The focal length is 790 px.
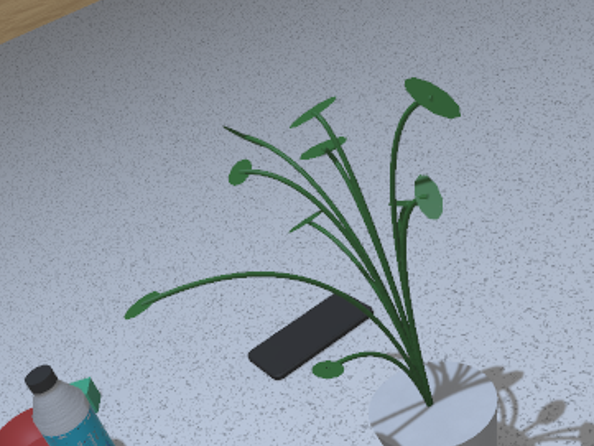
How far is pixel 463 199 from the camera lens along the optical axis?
1.088 m

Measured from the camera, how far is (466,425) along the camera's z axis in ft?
2.035

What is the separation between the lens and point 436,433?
2.038 feet

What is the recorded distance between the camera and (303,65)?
175.7 cm

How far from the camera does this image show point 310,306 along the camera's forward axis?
38.68 inches

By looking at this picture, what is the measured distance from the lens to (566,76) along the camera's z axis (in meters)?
1.304

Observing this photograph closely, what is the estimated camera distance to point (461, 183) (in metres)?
1.126

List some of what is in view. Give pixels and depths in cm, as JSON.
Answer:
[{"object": "phone", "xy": [306, 336], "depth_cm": 91.9}, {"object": "bottle", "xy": [69, 422], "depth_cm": 76.5}]
